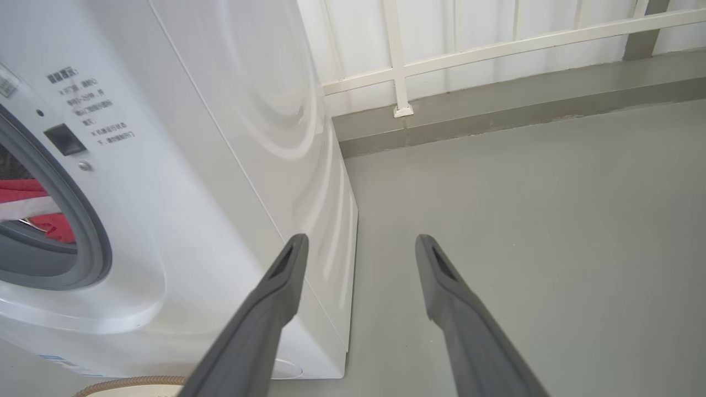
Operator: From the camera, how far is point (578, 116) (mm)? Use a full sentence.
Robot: The depth of point (578, 116) is 851 millimeters.
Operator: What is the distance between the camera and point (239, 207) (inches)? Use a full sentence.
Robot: Relative to the camera, point (239, 207) sits at a depth of 8.9 inches.
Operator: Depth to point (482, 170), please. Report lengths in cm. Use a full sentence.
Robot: In this image, the depth of point (482, 170) is roughly 77.4 centimeters.
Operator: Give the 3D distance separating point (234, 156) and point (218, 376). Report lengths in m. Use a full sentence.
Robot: Taking depth into account, point (234, 156) and point (218, 376) are 0.202 meters apart.
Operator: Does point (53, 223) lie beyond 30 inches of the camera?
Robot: No
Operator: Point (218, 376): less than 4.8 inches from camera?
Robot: Yes
